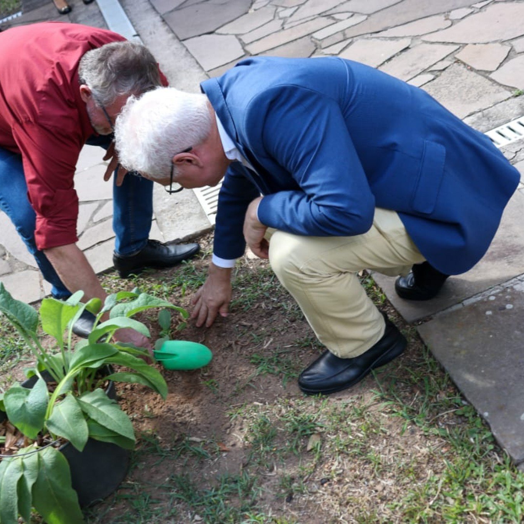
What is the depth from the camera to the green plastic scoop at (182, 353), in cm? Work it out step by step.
Edge pixels: (153, 354), (212, 354)
Actual size across the line of sight ≈ 20.7 cm
Size in pixels = 212 - 153 = 59 px
Focal length ≈ 670 px
Depth = focal length * actual size / size in pixels = 670 * 20.7 / 59 = 235.1 cm
